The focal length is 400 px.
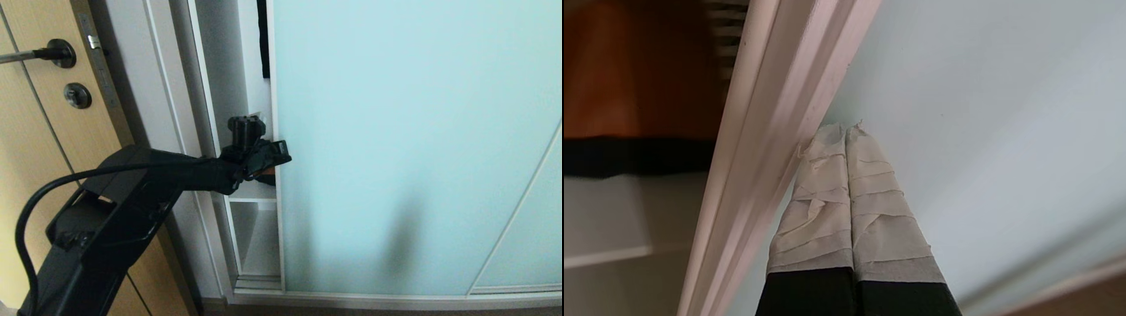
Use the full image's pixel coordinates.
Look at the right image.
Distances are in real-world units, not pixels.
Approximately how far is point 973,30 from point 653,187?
348mm

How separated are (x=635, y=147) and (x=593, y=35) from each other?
10.9cm

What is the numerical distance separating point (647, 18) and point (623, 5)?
0.093 feet

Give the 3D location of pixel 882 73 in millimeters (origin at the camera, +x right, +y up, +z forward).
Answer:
(16, 35, 168)

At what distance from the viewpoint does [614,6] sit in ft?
1.177

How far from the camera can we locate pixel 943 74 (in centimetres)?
18.5

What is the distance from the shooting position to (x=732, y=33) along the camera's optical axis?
39.1 centimetres

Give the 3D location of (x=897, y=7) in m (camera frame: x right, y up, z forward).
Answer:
(0.018, 0.054, 0.144)

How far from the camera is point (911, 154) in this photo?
0.225 meters

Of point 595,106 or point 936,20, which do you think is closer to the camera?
point 936,20

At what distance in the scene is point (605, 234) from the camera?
1.145 feet

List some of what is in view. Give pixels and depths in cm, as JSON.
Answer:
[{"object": "cushion", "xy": [603, 67], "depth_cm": 32.8}]

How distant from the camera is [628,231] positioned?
0.360 m

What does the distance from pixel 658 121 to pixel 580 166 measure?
7.9cm

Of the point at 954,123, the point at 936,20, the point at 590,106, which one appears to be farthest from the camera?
the point at 590,106

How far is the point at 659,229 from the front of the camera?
0.373 m

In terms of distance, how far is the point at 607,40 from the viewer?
33.6 centimetres

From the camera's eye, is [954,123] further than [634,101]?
No
